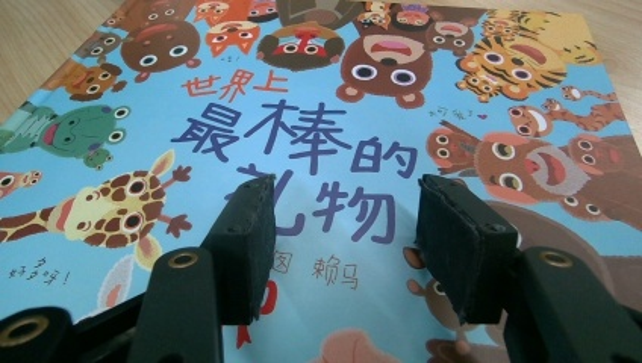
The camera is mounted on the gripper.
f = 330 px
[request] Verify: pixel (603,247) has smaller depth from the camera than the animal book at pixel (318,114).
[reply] yes
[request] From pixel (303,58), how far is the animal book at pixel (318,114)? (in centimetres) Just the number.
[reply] 4.0
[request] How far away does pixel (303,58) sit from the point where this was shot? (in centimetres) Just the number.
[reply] 16.5
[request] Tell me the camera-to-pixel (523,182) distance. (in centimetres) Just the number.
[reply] 11.9
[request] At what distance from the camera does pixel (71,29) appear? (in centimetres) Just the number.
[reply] 22.9
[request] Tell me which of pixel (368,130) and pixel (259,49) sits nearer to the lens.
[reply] pixel (368,130)
